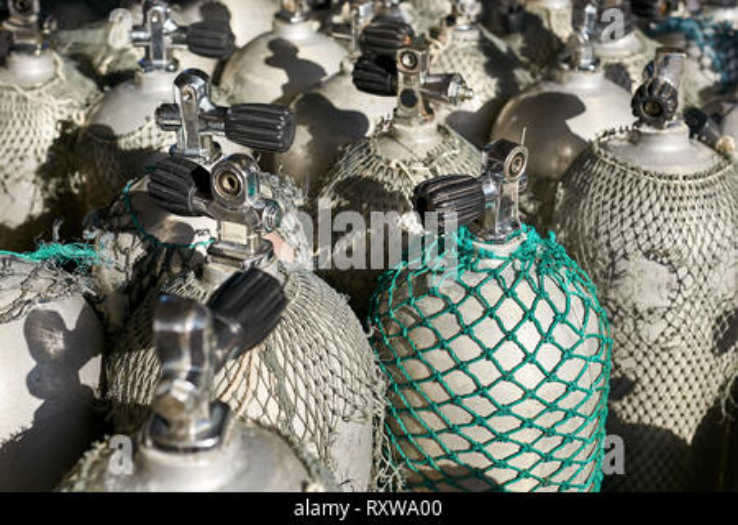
Please, the length of the tank valve at pixel (205, 358), in mm? Number only.
Answer: 117
Give me the width of the black valve knob at pixel (250, 307), please. (Unit: mm) Number only.
Answer: 44
Estimate the green net bag at pixel (494, 368)'s real width, not how big it looks in the image. (Unit: mm) Number only.
Answer: 175
